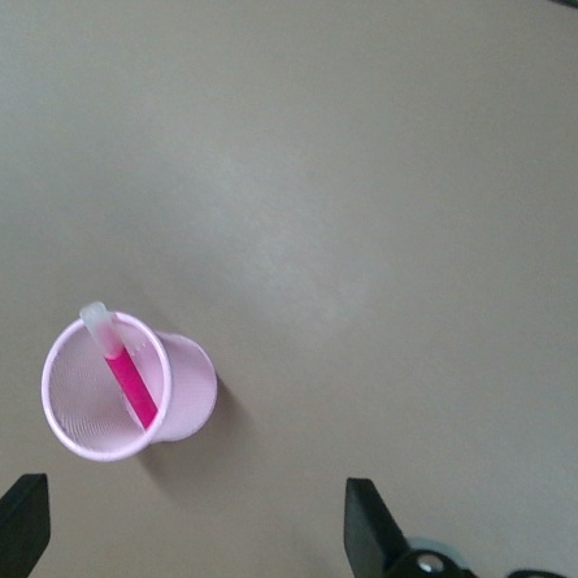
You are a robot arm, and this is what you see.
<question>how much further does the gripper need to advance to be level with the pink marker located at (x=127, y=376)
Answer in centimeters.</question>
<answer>16.5 cm.</answer>
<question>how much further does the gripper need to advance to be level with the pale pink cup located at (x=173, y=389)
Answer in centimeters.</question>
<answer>12.9 cm.</answer>
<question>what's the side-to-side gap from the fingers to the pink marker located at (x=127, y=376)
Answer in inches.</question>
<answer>Left 2.2 in.</answer>
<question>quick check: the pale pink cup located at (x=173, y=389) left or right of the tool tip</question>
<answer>Left.</answer>
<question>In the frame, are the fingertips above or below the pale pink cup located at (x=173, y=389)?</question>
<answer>Below.</answer>
